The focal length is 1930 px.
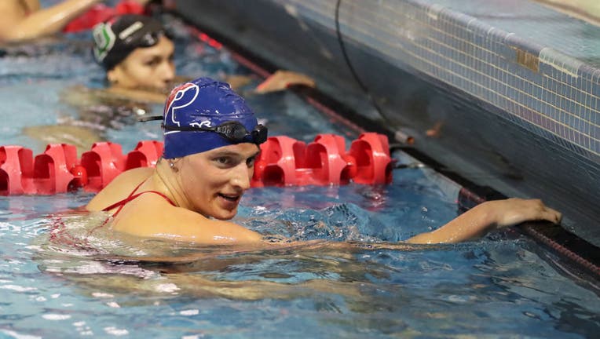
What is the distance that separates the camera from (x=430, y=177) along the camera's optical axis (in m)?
10.5

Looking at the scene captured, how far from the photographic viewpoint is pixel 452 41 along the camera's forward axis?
10141mm

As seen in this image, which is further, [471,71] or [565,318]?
[471,71]

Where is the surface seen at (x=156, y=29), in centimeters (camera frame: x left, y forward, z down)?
(98, 1325, -96)

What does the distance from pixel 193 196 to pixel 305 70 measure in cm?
827

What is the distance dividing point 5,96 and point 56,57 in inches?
101

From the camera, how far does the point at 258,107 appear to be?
1337 centimetres

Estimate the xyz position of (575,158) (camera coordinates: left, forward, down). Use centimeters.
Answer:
(-120, 839, -5)

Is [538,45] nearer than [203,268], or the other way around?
[203,268]

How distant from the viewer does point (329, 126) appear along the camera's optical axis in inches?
495

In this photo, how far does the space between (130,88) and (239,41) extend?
4.16 m

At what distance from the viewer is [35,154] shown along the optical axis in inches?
438

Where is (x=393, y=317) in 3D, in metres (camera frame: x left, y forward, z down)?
(-0.31, 6.49, 0.50)

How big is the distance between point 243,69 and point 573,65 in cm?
803

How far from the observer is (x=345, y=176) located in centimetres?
1041

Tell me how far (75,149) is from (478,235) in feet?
10.4

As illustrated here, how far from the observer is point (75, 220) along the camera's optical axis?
25.7ft

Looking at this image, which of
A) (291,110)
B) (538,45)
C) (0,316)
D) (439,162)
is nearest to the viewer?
(0,316)

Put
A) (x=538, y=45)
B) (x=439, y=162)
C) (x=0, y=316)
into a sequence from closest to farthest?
(x=0, y=316) < (x=538, y=45) < (x=439, y=162)

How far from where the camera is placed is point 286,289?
22.4 feet

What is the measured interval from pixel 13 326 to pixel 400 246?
1899 millimetres

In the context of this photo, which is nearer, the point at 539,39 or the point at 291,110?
the point at 539,39

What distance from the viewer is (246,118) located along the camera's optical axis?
7273 mm
